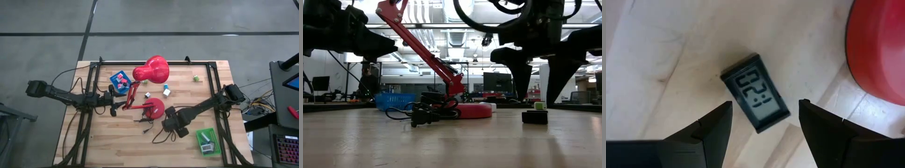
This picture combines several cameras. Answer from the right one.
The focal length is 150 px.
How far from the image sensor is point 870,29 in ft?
0.382

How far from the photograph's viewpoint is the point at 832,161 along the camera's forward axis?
0.227 ft

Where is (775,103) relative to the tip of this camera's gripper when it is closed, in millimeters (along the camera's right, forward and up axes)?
(8, 26, 0)

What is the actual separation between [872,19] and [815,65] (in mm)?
54

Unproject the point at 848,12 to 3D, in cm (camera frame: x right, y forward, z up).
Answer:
(8.3, 13.3, 6.2)

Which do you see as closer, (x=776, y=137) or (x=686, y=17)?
(x=686, y=17)

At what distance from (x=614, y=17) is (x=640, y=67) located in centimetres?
3.8

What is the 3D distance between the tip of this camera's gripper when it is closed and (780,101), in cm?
2.9

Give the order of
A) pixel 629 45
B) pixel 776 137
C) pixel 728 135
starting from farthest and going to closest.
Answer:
pixel 776 137 > pixel 629 45 > pixel 728 135

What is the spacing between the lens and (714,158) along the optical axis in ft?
0.231

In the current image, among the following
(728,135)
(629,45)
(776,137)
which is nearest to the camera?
(728,135)

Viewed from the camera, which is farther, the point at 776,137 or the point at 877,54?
the point at 776,137

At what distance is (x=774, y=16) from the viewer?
12.6cm

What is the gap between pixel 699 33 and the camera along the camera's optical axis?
121mm

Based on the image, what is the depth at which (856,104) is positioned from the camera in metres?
0.165

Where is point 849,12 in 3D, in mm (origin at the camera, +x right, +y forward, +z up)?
(84, 133, 63)

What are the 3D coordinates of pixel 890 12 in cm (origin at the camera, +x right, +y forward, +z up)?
(10.1, 11.2, 5.2)

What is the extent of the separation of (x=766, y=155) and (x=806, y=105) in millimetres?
99

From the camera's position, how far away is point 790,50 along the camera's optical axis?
13.7 cm

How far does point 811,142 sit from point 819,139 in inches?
0.41

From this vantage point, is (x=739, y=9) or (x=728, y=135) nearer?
(x=728, y=135)

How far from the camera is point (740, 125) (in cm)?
15.1

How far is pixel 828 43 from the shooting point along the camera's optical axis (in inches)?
5.50

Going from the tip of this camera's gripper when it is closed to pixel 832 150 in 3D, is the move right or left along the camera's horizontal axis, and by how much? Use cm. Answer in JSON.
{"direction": "right", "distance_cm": 2.5}

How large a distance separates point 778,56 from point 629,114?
14.0 centimetres

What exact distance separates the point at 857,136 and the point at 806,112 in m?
0.034

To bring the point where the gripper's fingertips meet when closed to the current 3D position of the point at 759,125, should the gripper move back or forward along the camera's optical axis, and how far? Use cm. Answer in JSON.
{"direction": "forward", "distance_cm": 2.9}
